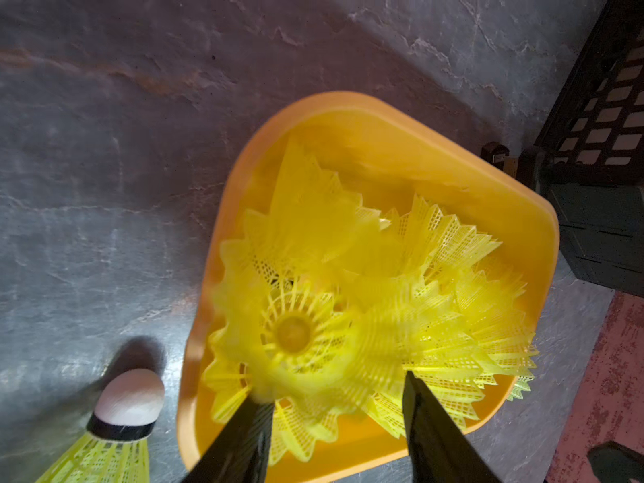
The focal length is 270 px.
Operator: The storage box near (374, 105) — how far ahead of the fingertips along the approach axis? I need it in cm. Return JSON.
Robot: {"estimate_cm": 4.9}
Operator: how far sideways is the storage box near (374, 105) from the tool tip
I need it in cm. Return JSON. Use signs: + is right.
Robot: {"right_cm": 1.3}
